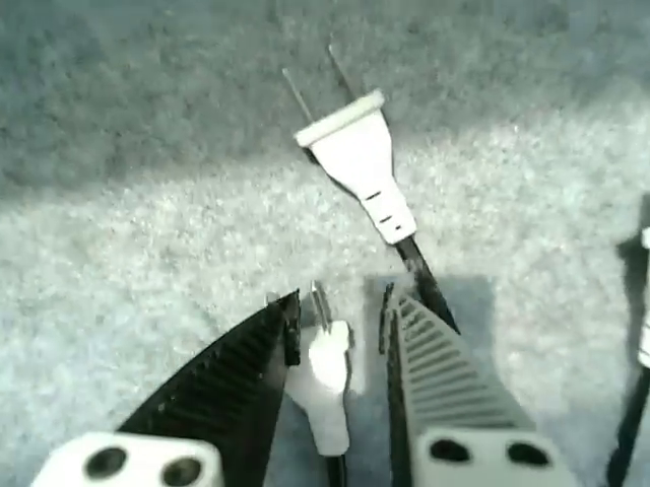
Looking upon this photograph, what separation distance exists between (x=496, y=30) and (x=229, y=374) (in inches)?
3.94

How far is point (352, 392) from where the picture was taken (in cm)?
12.9

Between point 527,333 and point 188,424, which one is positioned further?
point 527,333

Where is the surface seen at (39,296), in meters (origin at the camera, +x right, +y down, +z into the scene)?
(-0.077, 0.014, 0.124)

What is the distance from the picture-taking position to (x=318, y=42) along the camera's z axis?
0.111m

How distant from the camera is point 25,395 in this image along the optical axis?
0.130 meters

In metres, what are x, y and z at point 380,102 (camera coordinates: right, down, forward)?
(0.014, -0.034, 0.112)

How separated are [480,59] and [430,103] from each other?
0.016 meters

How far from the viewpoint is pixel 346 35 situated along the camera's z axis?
0.110 metres

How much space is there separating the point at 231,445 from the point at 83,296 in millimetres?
68

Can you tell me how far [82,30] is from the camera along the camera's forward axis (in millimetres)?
111

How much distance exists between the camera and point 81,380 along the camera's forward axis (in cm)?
12.9

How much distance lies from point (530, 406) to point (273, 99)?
0.109 meters

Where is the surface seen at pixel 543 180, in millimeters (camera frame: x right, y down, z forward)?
(55, -16, 116)

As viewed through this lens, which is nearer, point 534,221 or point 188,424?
point 188,424

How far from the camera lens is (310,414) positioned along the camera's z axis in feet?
0.427

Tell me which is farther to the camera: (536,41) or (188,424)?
(536,41)

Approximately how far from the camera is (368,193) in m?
0.116

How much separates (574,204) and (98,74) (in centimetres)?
12.3

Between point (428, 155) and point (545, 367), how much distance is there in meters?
0.067

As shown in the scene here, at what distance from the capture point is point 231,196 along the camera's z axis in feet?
0.387
